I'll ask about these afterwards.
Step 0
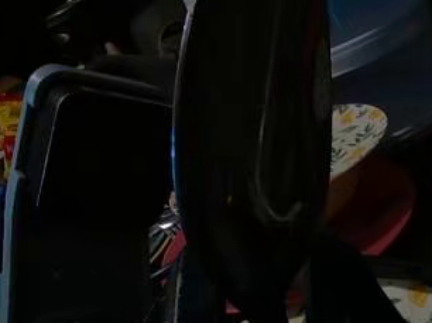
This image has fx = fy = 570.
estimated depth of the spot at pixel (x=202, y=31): 8 cm
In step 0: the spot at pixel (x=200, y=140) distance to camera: 8 cm
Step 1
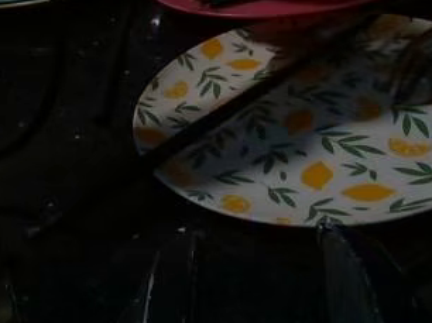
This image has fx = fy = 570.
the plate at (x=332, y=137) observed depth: 28 cm
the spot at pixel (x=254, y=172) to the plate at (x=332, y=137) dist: 4 cm
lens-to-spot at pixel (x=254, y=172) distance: 26 cm
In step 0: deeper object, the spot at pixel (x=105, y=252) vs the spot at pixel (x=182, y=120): the spot at pixel (x=105, y=252)
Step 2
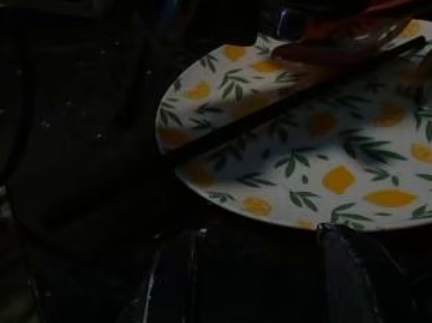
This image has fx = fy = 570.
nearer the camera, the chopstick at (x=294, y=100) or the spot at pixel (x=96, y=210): the spot at pixel (x=96, y=210)
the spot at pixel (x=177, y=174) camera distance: 27 cm
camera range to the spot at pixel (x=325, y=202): 24 cm
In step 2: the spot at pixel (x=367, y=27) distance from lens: 35 cm
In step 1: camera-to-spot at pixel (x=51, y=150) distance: 30 cm
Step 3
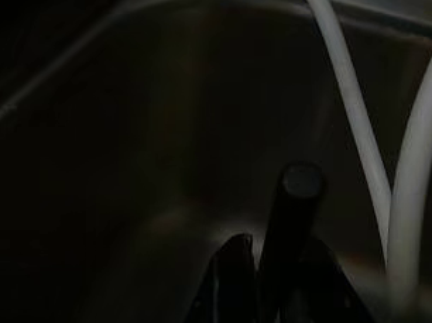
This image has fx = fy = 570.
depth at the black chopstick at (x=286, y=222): 8 cm
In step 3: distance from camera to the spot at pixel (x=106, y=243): 35 cm
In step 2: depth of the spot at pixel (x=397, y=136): 28 cm
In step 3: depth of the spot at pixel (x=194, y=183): 38 cm
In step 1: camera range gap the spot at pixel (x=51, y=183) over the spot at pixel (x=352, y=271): 18 cm
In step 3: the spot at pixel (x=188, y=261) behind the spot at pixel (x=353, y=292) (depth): 29 cm
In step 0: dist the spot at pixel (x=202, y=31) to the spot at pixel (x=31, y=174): 11 cm
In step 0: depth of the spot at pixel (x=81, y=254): 19 cm
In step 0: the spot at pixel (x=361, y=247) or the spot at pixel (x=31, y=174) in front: the spot at pixel (x=31, y=174)
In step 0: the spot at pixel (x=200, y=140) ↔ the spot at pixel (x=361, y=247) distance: 35 cm
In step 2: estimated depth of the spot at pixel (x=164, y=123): 30 cm
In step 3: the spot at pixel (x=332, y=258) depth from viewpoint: 9 cm
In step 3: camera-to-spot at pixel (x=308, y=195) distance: 8 cm
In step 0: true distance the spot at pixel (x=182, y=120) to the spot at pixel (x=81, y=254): 12 cm
